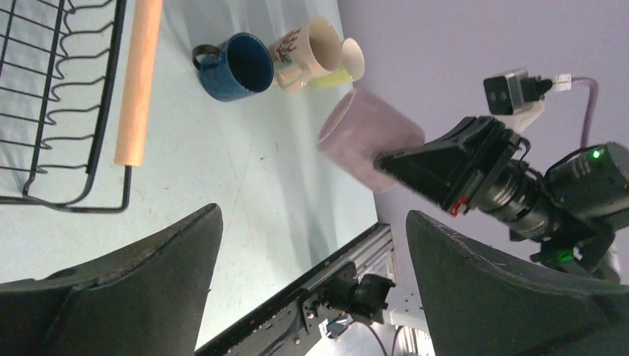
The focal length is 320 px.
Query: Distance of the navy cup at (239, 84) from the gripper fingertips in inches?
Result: ~14.4 inches
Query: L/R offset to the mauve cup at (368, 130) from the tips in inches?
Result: 2.1 inches to the right
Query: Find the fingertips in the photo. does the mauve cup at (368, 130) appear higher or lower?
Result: higher
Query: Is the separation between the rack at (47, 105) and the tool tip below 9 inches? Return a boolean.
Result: false
